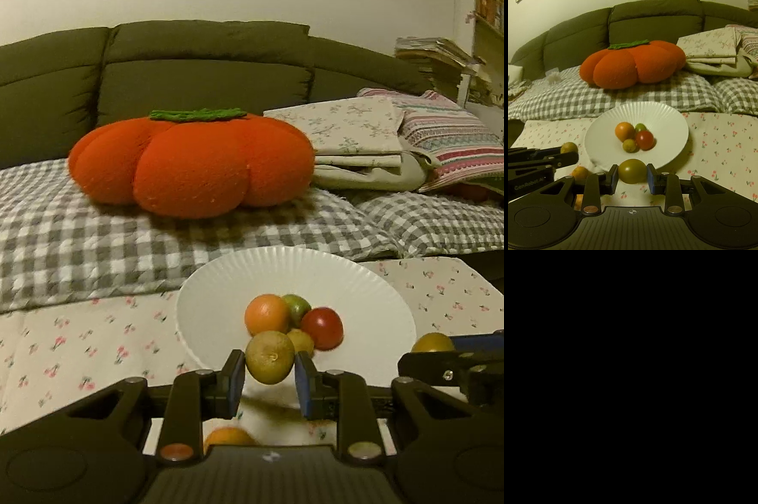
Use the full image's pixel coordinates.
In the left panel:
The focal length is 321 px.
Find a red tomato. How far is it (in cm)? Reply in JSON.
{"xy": [322, 328], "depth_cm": 27.2}
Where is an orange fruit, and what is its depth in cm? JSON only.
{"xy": [266, 314], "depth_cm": 26.6}
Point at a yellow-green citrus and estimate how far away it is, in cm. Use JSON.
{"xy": [270, 357], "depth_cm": 14.3}
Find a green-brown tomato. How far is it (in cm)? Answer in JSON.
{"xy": [431, 343], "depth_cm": 16.2}
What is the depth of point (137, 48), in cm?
62.9
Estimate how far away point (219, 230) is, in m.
0.370
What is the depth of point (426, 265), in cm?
41.1
